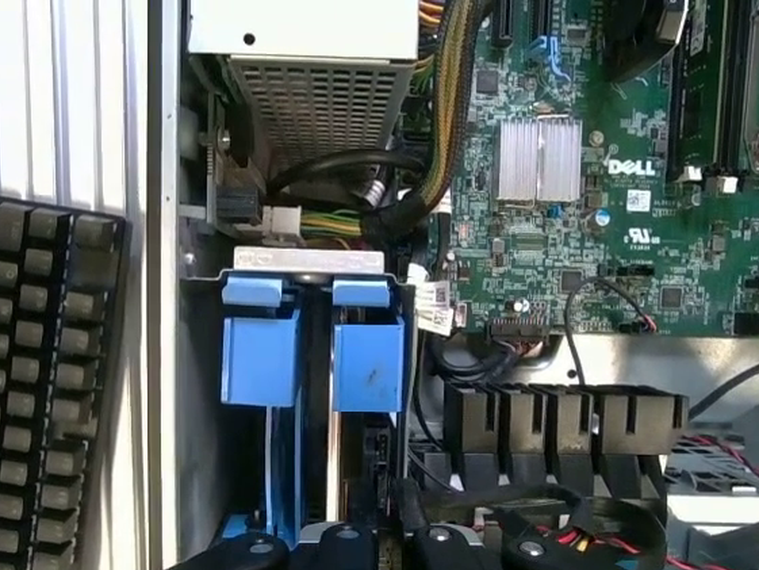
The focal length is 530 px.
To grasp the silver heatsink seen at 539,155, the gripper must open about 45mm.
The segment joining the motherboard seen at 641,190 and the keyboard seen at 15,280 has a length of 346mm.
